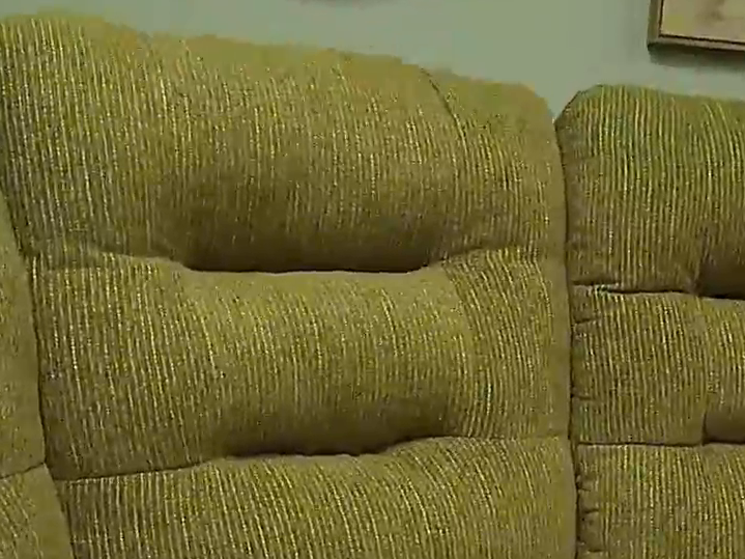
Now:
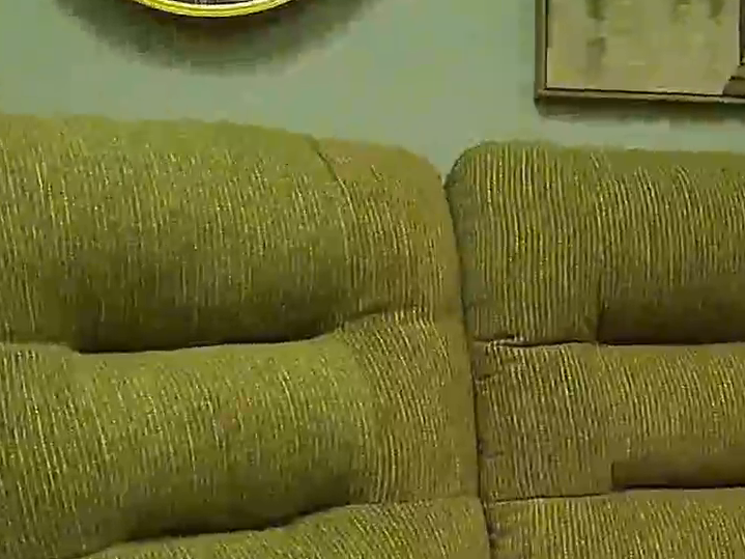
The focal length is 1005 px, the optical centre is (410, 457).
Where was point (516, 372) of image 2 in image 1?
[615, 318]
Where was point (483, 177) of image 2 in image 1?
[596, 121]
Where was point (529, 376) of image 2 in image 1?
[628, 323]
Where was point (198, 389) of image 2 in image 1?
[304, 313]
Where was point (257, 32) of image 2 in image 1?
out of view
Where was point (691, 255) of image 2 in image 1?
out of view
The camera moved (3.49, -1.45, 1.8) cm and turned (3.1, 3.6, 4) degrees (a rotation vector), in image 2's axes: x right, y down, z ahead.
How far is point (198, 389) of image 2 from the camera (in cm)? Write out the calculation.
Match in image 1: (304, 313)
Lens distortion: small
Corrected for the turn = (304, 313) rotated by (-3.1, -3.6, -4) degrees = (233, 377)
Shift in x = 233 - 198 = 35 px
Pixels from centre = 233 - 410 = -177 px
Depth = (focal length * move right - pixels from centre * move ahead) / shift = (1005 * 3.49 - (-177) * 1.8) / 35 = (3507.45 - (-318.6)) / 35 = 3826.05 / 35 = 109.3 cm
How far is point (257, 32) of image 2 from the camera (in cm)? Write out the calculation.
Match in image 1: out of view, so can't triangulate
Depth ≈ 155.1 cm
